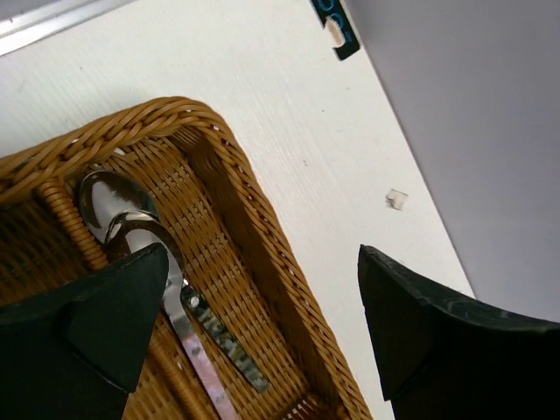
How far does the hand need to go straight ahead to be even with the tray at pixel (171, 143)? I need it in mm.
105 millimetres.

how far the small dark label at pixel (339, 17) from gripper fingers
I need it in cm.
27.4 centimetres.

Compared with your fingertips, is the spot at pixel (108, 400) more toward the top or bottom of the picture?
Bottom.

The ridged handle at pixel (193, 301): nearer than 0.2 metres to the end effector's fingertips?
Yes.

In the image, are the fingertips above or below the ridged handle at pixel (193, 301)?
Above.

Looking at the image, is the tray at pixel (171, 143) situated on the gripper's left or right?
Left.

